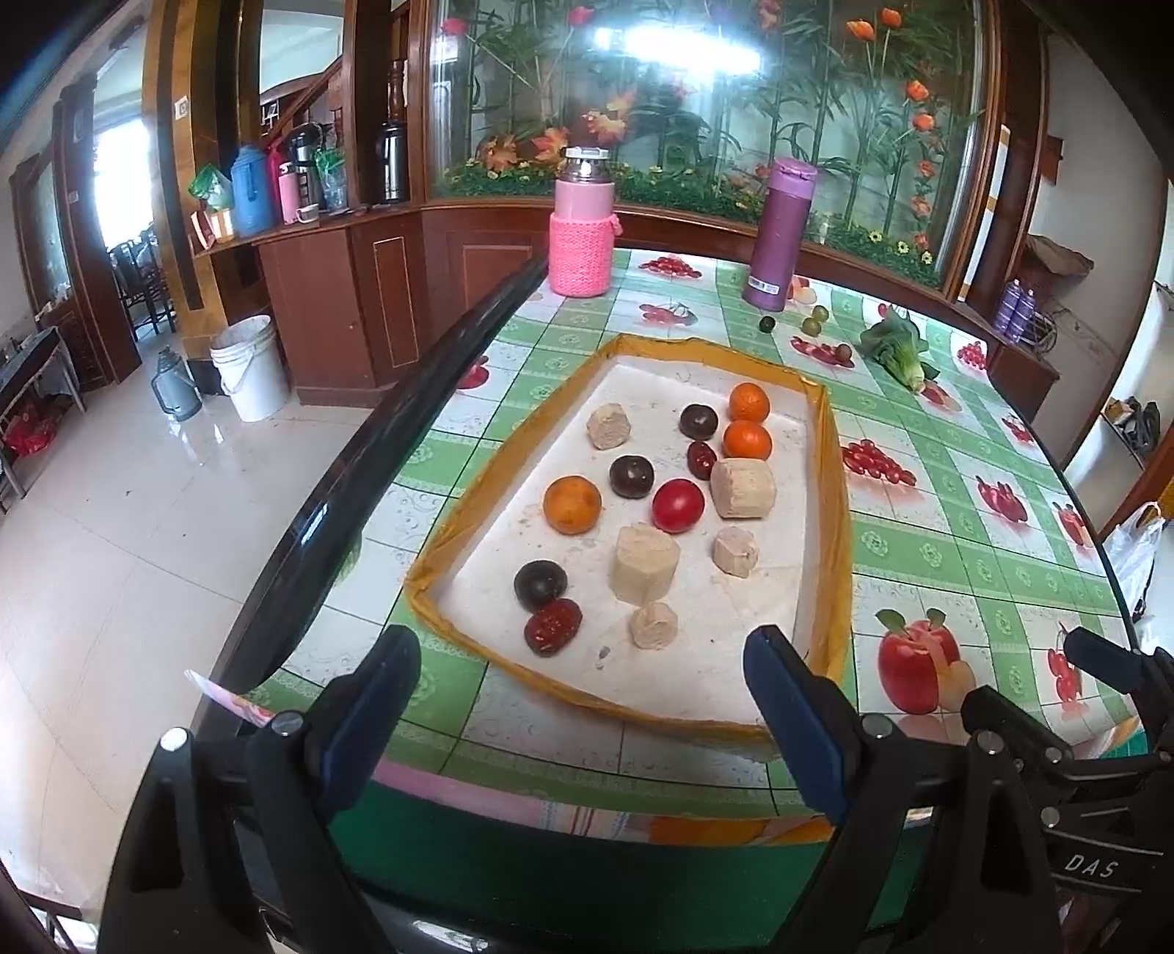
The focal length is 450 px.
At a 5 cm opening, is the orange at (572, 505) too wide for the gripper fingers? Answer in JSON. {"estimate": false}
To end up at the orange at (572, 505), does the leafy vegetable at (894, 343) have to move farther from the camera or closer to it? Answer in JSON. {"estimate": "closer"}
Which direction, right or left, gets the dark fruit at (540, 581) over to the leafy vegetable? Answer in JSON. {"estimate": "right"}
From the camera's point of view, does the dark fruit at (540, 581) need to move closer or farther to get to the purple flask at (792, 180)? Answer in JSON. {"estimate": "farther"}
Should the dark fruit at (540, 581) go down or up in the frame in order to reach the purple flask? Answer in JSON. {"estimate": "up"}
